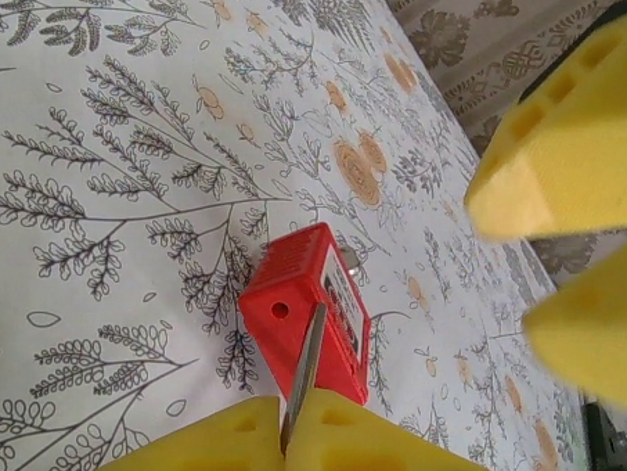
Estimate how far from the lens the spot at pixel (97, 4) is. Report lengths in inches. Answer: Depth: 6.6 in.
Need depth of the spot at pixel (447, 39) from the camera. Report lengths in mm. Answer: Estimated at 619 mm.
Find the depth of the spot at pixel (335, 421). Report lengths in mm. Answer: That's 82 mm.
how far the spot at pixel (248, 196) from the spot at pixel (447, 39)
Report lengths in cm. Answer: About 51.0 cm.
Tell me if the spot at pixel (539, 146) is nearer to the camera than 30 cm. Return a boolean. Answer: true
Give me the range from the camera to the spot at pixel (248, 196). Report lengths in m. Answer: 0.189 m or so.
